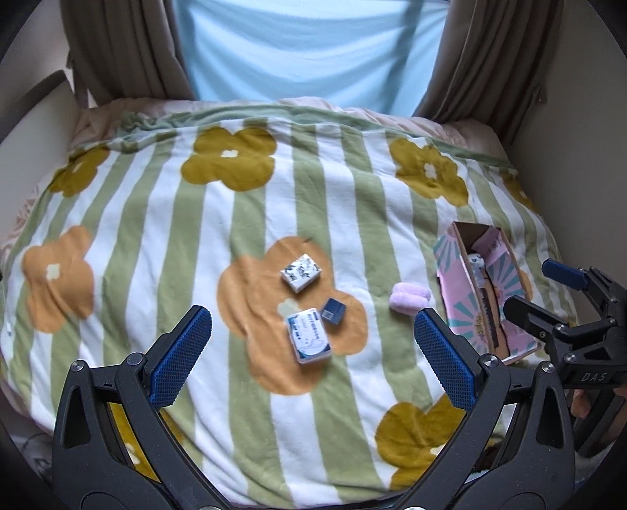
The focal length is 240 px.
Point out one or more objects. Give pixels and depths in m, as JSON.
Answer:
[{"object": "white box", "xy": [300, 272], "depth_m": 0.442}, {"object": "small blue box", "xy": [333, 310], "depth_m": 0.400}, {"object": "flat packet", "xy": [309, 340], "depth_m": 0.364}]

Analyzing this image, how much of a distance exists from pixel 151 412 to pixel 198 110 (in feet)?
2.92

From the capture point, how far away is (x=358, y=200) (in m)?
0.55

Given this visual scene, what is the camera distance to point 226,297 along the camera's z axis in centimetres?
40.5

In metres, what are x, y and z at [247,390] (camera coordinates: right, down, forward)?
(-0.106, 0.241, 0.323)

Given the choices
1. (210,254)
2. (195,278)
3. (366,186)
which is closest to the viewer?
(195,278)

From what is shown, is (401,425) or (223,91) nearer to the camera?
(401,425)

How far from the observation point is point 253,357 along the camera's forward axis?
0.36 metres

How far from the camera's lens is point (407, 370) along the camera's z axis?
14.71 inches

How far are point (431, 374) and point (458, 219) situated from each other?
394mm

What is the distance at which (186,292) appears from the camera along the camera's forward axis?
0.39 meters

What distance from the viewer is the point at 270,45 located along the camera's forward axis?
74.3cm

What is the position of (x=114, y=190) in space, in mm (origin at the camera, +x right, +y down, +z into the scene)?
(-543, -135, 483)

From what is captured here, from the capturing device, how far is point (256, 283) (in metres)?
0.43

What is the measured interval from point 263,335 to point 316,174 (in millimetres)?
374

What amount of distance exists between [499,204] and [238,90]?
1117mm

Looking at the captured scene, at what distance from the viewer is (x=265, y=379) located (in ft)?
1.11
